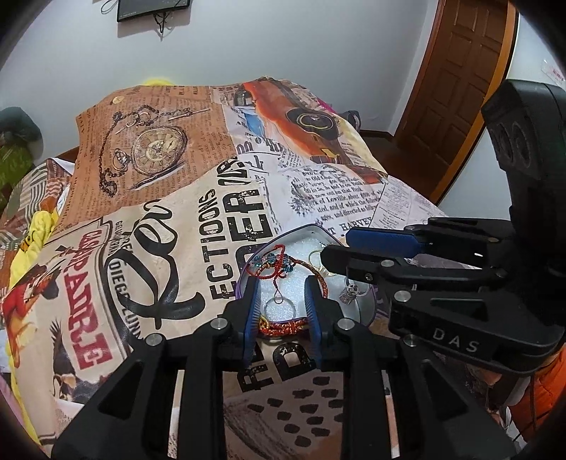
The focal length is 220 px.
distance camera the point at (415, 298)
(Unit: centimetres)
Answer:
Maybe 7.1 centimetres.
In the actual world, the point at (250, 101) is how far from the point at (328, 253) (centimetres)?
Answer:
My estimate is 62.2 centimetres.
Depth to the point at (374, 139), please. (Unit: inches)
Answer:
I'd say 74.7 inches.
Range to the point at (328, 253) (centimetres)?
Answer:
Depth: 13.5 centimetres.
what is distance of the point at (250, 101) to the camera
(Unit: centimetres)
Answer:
That's 58.8 centimetres.
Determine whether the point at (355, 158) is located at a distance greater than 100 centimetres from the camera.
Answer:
nope
